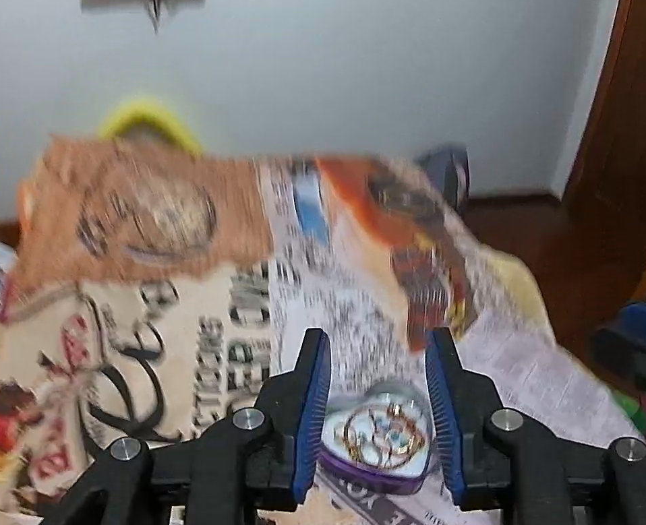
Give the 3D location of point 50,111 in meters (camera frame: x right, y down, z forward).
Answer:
(-0.931, -0.474, 1.102)

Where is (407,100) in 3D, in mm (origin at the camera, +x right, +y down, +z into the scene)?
(321, -635, 1511)

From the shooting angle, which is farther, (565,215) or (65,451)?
(565,215)

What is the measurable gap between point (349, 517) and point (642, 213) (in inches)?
77.24

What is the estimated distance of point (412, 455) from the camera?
0.297 m

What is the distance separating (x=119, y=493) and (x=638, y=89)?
218.2 centimetres

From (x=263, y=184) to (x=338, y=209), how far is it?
0.180 meters

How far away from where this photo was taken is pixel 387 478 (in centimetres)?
27.6

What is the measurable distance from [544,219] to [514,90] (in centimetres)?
73.8

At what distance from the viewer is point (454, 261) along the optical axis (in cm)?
59.7

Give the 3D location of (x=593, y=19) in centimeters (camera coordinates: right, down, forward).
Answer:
(132.3, -122.3, 148.3)

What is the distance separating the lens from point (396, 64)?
1.404 m

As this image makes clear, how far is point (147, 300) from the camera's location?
0.477 m

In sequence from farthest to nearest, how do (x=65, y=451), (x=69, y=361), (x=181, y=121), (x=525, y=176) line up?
1. (x=525, y=176)
2. (x=181, y=121)
3. (x=69, y=361)
4. (x=65, y=451)

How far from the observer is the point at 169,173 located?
63.7 cm

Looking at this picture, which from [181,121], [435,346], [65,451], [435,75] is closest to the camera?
[435,346]

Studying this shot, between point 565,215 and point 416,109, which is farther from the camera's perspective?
point 565,215

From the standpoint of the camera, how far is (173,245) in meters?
0.562

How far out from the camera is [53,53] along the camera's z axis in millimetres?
996

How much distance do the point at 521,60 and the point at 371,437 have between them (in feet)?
5.951

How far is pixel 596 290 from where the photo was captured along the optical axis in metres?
1.523

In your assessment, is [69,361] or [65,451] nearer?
[65,451]

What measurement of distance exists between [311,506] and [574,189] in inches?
86.99
